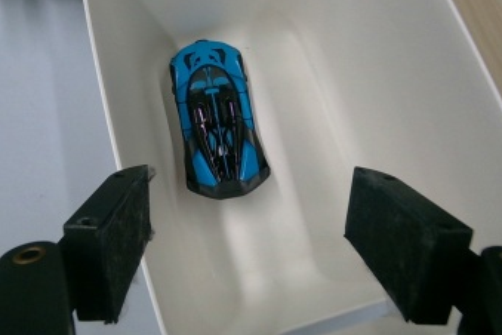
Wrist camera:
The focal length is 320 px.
Prompt: What gripper opening do I need for the blue toy car at 216,128?
Response: 6.2 cm, roughly.

Prompt: The blue toy car at 216,128 is how far from the camera?
Response: 26.7 cm or so.

